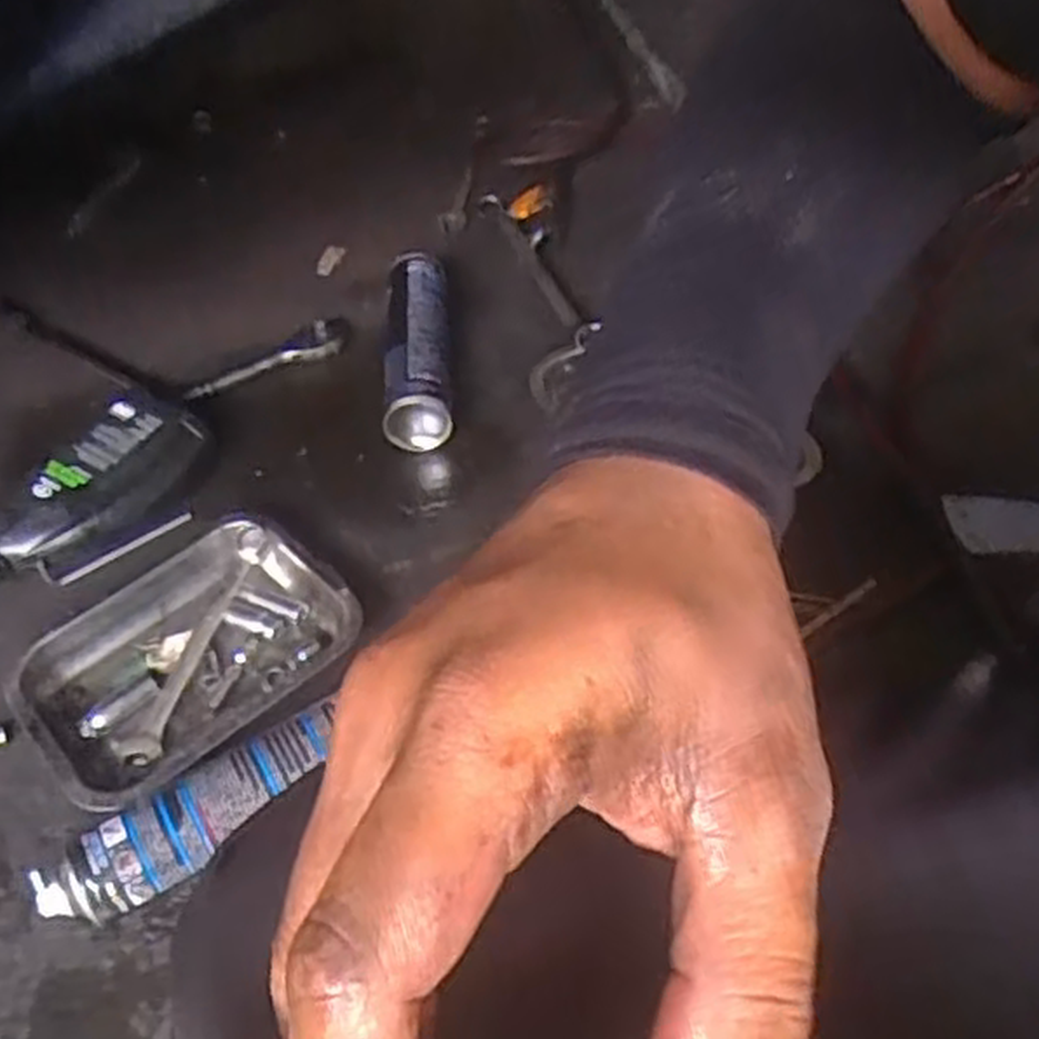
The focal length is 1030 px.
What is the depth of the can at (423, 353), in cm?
104.2
